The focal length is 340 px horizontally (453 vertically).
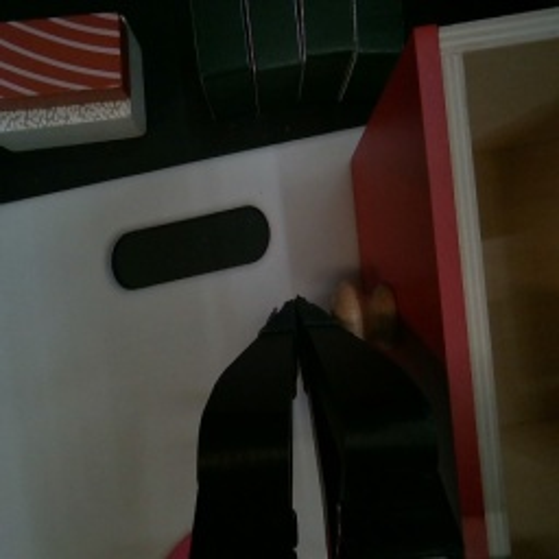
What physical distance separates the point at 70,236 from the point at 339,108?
0.138m

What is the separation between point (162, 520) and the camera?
0.161m

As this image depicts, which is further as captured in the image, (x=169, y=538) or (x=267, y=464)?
(x=169, y=538)

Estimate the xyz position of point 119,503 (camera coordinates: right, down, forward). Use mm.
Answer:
(-75, 79, 160)

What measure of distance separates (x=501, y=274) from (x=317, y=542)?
0.135 meters

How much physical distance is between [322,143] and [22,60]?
5.04 inches

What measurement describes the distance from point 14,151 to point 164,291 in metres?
0.086

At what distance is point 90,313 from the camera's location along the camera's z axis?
0.530ft

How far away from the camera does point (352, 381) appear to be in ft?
0.277

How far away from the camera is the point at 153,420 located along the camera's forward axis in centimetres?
16.2

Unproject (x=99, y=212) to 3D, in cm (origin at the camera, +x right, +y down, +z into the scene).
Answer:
(-8.5, -2.4, 16.2)

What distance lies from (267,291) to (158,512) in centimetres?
9.4

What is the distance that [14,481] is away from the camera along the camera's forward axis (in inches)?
6.23

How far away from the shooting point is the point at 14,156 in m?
0.161

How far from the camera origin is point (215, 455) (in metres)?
0.071

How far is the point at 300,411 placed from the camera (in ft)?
0.547

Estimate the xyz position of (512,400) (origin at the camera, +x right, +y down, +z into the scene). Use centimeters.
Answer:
(11.8, 4.5, 17.0)

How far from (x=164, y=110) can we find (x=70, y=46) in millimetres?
41

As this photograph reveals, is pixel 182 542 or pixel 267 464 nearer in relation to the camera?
pixel 267 464

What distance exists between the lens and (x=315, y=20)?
13.6 cm
